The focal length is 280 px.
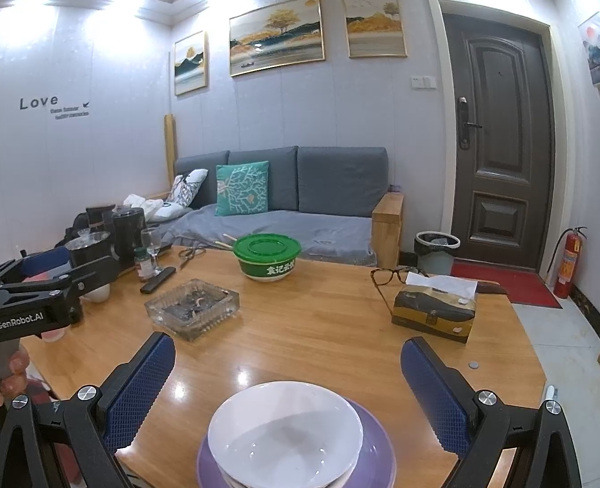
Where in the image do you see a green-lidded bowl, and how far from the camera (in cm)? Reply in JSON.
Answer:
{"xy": [267, 256], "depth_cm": 65.4}

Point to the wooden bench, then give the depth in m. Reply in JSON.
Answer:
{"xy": [323, 325], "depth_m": 0.497}

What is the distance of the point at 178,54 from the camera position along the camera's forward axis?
1.963 metres

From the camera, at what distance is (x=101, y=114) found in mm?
1535

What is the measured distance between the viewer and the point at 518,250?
5.407ft

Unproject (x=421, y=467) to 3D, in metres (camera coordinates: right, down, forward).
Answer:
(0.141, 0.245, 0.210)

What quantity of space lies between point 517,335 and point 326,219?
1.346m

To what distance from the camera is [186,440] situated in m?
0.252

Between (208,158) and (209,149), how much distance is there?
0.136 meters

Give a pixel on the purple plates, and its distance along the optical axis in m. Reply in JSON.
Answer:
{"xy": [370, 487], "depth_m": 0.185}

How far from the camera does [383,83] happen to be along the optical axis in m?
1.528

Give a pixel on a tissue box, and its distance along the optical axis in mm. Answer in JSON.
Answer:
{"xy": [435, 307], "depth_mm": 428}

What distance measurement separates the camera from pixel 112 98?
159.4 cm

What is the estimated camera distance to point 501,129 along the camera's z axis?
145.0cm

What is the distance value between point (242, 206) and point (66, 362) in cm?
158.5

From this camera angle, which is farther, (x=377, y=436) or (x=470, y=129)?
(x=470, y=129)

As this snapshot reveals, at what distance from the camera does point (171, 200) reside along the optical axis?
2.004 m

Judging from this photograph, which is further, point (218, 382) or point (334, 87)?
point (334, 87)

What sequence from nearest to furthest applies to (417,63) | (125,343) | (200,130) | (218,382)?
(218,382) → (125,343) → (417,63) → (200,130)

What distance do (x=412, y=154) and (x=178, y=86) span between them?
2083mm

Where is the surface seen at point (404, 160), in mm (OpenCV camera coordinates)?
(680, -543, 1649)

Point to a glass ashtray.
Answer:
[192, 307]
